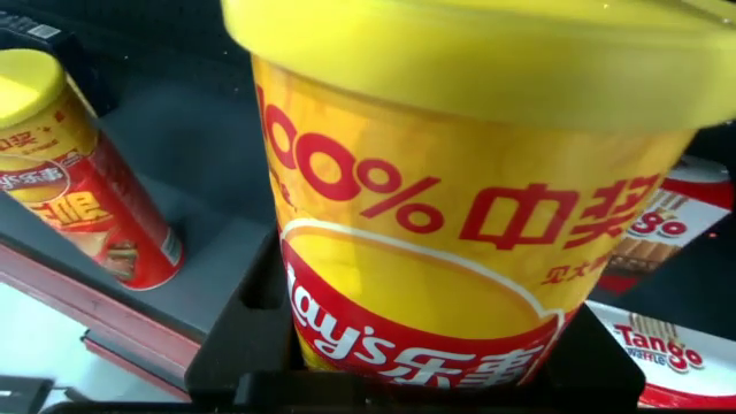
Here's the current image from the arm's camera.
Q1. Find out if pixel (266,211) is farther than 30 centimetres from the camera
Return a boolean.
A1. true

Q2. Camera distance of pixel (185,44)? Roughly is fine. Write numbers in words.
A2. fifty-one centimetres

Q3. In terms of depth, which comes first from the camera: pixel (39,142) or pixel (186,247)?
A3. pixel (39,142)

Q4. What's the spatial distance between pixel (185,44) and pixel (115,45)? Roughly is fine. Write numbers in words.
A4. sixteen centimetres

Q5. Check whether pixel (115,45) lies at a greater depth than pixel (228,154). Return a boolean.
A5. true

Q6. For this image, determine the depth of pixel (459,45). Roughly is fine. Write numbers in words.
A6. four centimetres

